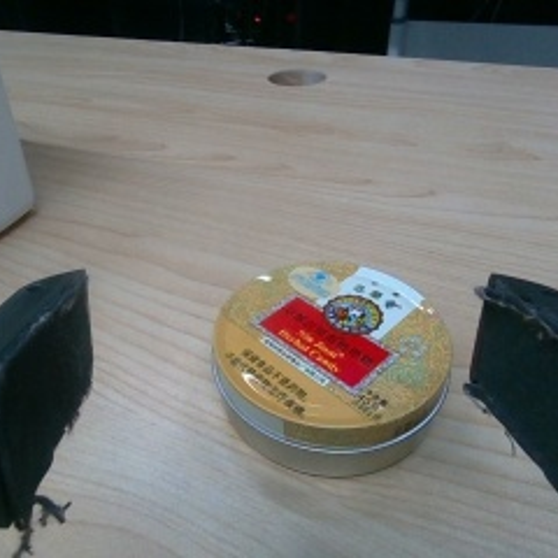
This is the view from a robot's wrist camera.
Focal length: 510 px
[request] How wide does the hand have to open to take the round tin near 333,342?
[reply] 6.6 centimeters
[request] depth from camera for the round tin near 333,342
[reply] 15.0 centimeters
